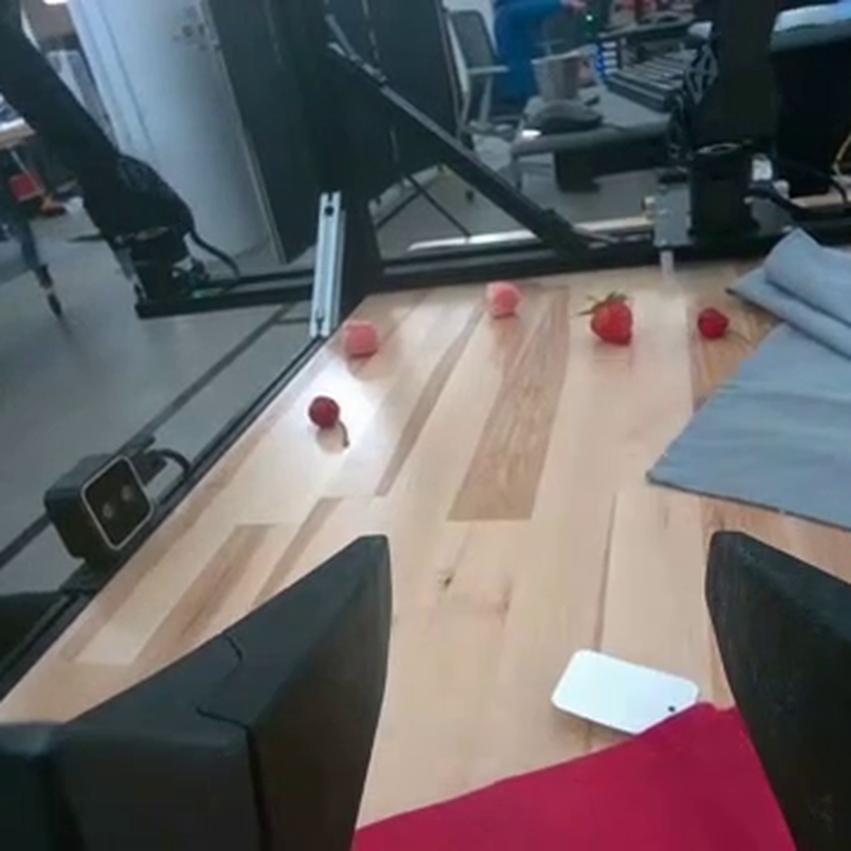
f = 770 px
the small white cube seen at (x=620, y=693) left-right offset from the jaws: Right by 4 cm
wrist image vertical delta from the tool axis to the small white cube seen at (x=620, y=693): Down by 14 cm
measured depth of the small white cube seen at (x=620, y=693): 29 cm
